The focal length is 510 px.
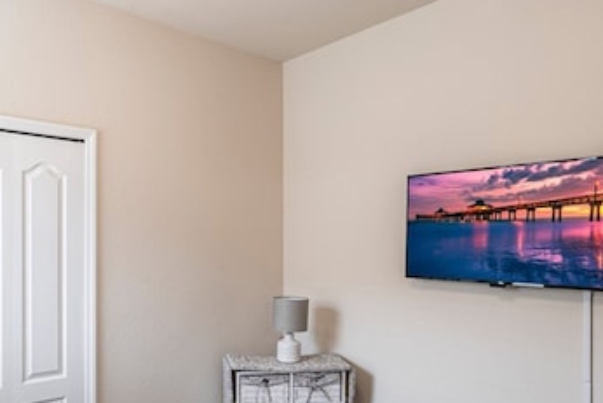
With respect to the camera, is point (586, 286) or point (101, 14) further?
point (101, 14)

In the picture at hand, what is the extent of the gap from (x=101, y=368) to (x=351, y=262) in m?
1.55

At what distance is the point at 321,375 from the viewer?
281 centimetres

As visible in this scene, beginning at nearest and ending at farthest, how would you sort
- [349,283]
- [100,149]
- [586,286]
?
[586,286], [100,149], [349,283]

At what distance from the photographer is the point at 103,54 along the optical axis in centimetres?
265

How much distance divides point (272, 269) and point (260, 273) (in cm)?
12

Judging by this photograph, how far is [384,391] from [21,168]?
2251mm

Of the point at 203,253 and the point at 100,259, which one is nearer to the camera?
the point at 100,259

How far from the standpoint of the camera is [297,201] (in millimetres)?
3472

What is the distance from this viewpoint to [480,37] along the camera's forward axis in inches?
106

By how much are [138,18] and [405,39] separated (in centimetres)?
145

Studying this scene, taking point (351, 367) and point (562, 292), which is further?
point (351, 367)

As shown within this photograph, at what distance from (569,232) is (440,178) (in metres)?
0.65

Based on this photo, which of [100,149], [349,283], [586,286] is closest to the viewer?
[586,286]

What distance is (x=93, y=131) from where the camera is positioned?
8.34ft

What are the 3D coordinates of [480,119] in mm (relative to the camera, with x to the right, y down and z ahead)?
(846, -382, 2672)

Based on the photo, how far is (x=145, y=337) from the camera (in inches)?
106

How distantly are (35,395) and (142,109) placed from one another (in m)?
1.58

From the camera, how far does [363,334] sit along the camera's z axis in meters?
3.04

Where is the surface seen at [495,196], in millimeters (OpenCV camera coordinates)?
(867, -11, 2482)

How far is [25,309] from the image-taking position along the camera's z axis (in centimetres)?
224

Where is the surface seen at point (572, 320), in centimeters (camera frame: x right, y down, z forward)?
(114, 51, 231)

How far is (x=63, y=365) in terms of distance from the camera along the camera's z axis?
2.35 meters
